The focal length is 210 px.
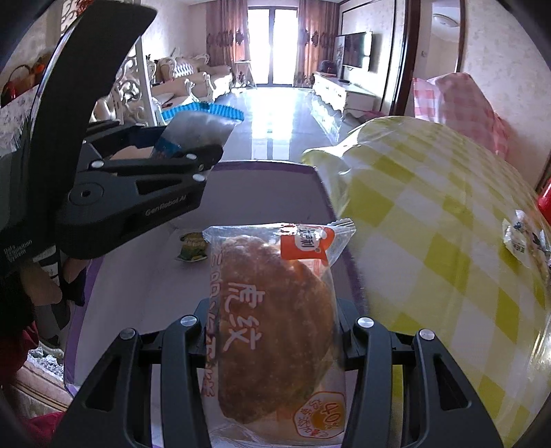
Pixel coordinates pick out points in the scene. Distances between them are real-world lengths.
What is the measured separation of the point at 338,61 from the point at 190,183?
16.271ft

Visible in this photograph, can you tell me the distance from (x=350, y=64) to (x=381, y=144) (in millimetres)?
4047

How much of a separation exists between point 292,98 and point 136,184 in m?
4.214

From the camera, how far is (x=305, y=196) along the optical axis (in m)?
0.297

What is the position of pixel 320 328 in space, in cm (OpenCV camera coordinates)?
(1.6, 3.7, 7.2)

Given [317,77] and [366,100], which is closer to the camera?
[366,100]

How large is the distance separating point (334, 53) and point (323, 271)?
5.304 metres

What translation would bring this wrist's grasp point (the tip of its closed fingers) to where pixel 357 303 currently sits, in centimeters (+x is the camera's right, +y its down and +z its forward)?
(6.0, 2.0, 1.7)

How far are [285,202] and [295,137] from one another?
208.6cm

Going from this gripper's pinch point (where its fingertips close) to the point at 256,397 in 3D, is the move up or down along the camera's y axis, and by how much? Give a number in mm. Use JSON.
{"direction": "down", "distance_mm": 20}

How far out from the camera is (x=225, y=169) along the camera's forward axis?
11.23 inches

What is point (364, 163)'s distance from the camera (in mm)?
264

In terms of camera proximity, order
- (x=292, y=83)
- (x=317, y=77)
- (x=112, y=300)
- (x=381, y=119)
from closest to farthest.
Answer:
(x=112, y=300) < (x=381, y=119) < (x=317, y=77) < (x=292, y=83)

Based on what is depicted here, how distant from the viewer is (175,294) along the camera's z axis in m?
0.257

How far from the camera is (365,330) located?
71 mm

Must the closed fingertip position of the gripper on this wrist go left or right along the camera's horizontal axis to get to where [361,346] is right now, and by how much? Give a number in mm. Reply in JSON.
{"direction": "right", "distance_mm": 31}

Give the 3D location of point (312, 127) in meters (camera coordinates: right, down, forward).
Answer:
(0.432, -1.251, 2.390)

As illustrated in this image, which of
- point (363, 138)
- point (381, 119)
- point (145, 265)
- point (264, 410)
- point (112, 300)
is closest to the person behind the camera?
point (264, 410)

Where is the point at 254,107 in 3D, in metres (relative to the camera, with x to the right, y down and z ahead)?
(-0.368, -1.940, 2.978)

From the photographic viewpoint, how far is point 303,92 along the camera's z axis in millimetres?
3826

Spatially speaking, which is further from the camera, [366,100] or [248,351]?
[366,100]

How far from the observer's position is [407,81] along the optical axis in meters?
1.723

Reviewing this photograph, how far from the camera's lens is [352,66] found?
2.826 meters

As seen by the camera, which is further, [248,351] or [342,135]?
[342,135]

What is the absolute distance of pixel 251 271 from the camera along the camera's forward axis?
0.084m

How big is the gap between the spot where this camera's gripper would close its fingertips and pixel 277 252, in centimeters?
4.6

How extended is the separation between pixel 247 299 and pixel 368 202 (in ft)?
0.591
